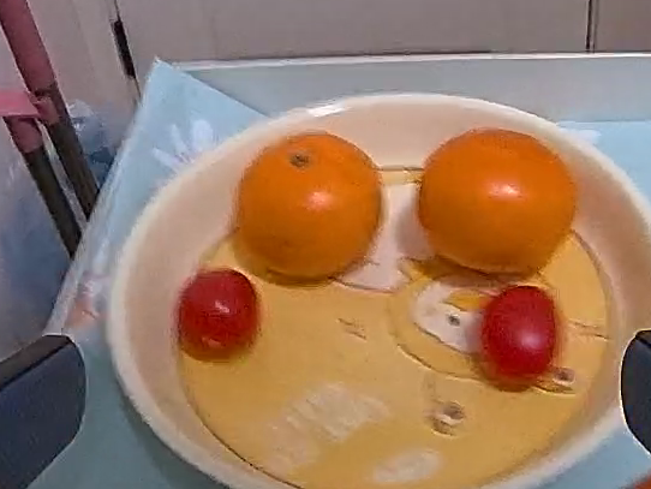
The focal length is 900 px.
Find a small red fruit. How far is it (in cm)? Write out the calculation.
Position in the image: (220, 298)
Opposite edges: (218, 269), (218, 357)
Size in the image = 357 - 269 = 88 px
Physical size: about 3.2 cm
Distance = focal length * physical size / size in the image = 900 * 3.2 / 88 = 32.7 cm
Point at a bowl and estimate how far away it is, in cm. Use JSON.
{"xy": [394, 130], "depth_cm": 39.0}
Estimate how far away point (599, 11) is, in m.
1.368
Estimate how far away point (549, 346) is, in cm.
29.2
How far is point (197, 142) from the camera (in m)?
0.391
